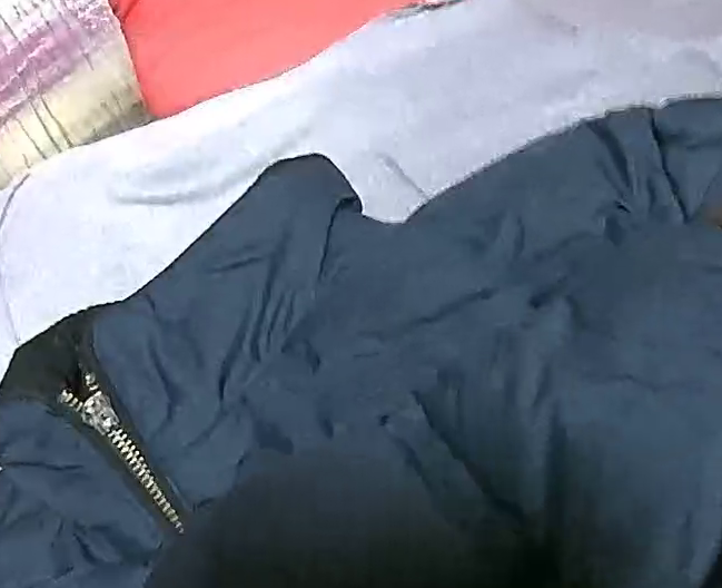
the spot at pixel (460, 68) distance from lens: 412 mm
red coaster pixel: No red coaster in this image
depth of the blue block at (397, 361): Not in the image
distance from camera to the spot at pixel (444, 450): 154 mm
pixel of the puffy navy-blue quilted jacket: (585, 431)
